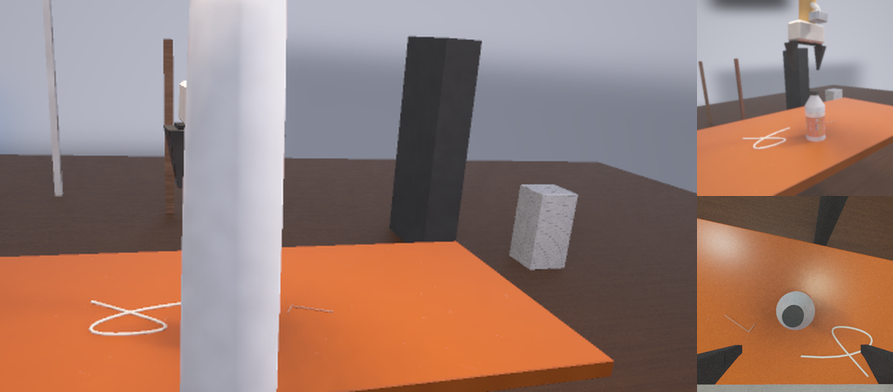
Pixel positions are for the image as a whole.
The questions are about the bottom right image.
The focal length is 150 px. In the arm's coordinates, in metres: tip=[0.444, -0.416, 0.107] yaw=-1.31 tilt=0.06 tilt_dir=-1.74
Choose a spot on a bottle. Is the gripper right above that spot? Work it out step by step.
Bottle: pixel (794, 311)
Where the gripper would land: (803, 323)
Error right in the picture ≈ -0.011 m
Error up in the picture ≈ 0.024 m
Picture right, in the arm's axes = (cos(yaw), sin(yaw)) = (cos(-1.31), sin(-1.31)) = (0.258, -0.966)
Picture up, in the arm's axes = (-sin(yaw), cos(yaw)) = (0.966, 0.258)
Move = error right × picture right + error up × picture up = -0.011 × (0.258, -0.966) + 0.024 × (0.966, 0.258) = (0.020, 0.017) m
Goal = tip + move = (0.444, -0.416) + (0.020, 0.017) = (0.464, -0.399) m
Length of the move = √(0.020² + 0.017²) = 0.026 m
Lined up (within 0.02 m)? 0.026 ≥ 0.02, so no
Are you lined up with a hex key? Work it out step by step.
Hex key: pixel (740, 325)
Where the gripper would land: (803, 323)
Error right in the picture ≈ -0.159 m
Error up in the picture ≈ -0.034 m
Picture right, in the arm's axes = (cos(yaw), sin(yaw)) = (cos(-1.31), sin(-1.31)) = (0.258, -0.966)
Picture up, in the arm's axes = (-sin(yaw), cos(yaw)) = (0.966, 0.258)
Move = error right × picture right + error up × picture up = -0.159 × (0.258, -0.966) + (-0.034) × (0.966, 0.258) = (-0.074, 0.145) m
Goal = tip + move = (0.444, -0.416) + (-0.074, 0.145) = (0.370, -0.271) m
Length of the move = √((-0.074)² + 0.145²) = 0.163 m
Lined up (within 0.02 m)? 0.163 ≥ 0.02, so no
